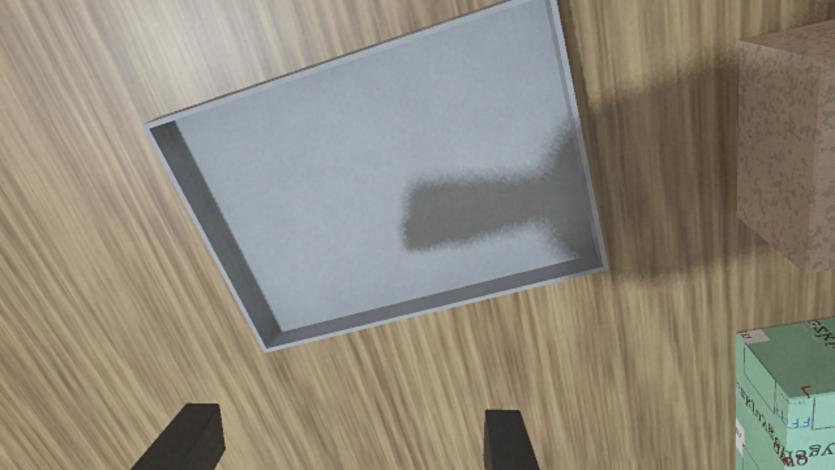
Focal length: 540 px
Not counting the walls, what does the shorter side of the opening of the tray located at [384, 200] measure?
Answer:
About 0.107 meters.
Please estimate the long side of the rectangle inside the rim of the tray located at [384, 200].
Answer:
About 0.153 meters.
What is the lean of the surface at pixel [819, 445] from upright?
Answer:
About 90 deg.
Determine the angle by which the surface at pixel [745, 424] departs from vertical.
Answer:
About 0 deg.
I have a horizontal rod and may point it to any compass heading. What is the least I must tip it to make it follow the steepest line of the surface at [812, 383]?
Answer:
About 90 deg.
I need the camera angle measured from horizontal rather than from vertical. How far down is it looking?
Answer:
About 64 deg.
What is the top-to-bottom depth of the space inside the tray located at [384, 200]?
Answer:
About 0.011 meters.
